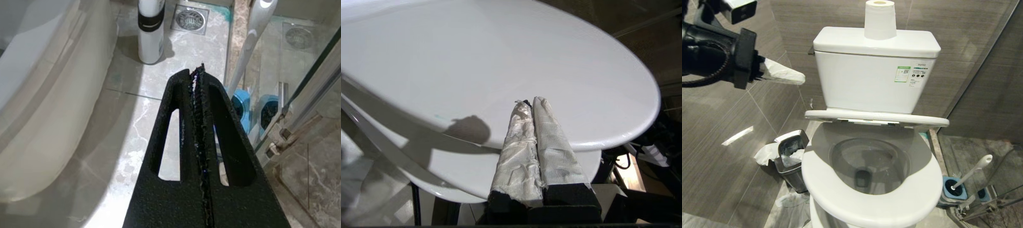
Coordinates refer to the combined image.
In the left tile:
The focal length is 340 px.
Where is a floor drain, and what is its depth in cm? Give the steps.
Pixel: (189, 19)
Edge pixels: (173, 16), (206, 22)
Span in the image = √((206 − 173)² + (22 − 16)²) = 34 px
Physical span ≈ 9.8 cm
Depth = focal length × physical span ÷ span in the image = 340 × 9.8 ÷ 34 = 98.0 cm
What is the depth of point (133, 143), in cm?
78.6
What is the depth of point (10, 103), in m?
0.385
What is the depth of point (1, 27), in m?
0.612
